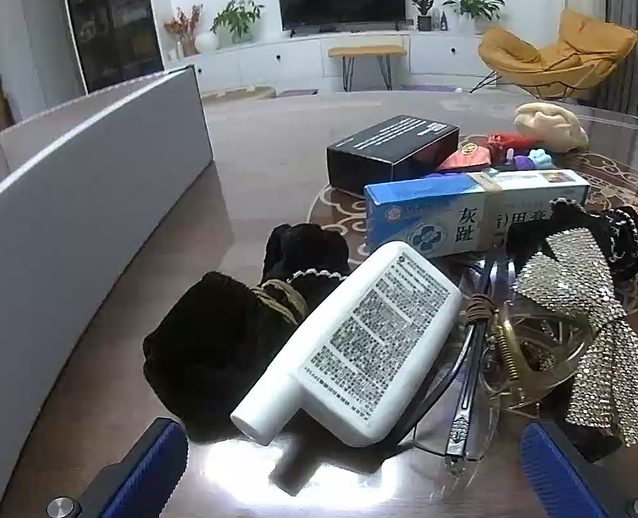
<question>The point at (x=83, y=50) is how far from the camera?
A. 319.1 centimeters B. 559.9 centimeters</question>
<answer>A</answer>
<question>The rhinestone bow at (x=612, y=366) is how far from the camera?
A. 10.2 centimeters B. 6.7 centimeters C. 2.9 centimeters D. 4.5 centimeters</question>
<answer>A</answer>
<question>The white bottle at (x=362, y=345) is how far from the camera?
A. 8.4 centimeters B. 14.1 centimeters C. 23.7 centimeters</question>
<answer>B</answer>
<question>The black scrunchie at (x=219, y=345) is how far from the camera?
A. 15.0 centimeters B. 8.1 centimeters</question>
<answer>A</answer>
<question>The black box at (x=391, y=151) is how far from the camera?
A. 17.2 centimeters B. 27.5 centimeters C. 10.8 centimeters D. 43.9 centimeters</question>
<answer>B</answer>
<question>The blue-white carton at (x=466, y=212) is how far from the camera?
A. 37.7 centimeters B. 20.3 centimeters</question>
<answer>B</answer>
